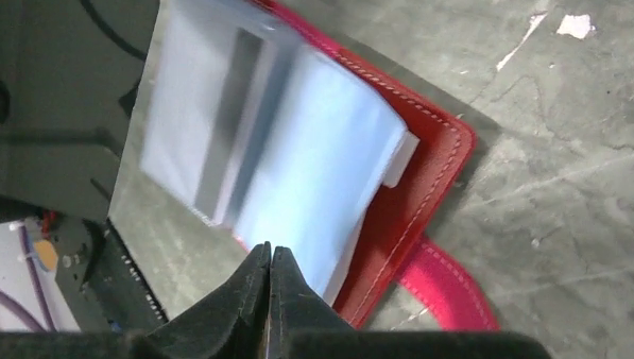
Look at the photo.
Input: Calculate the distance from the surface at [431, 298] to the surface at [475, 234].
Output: approximately 2.8 cm
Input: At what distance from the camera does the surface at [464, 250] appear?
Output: approximately 15.3 cm
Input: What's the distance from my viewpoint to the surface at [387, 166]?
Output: approximately 14.6 cm
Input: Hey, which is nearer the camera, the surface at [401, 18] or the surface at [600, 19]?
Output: the surface at [600, 19]
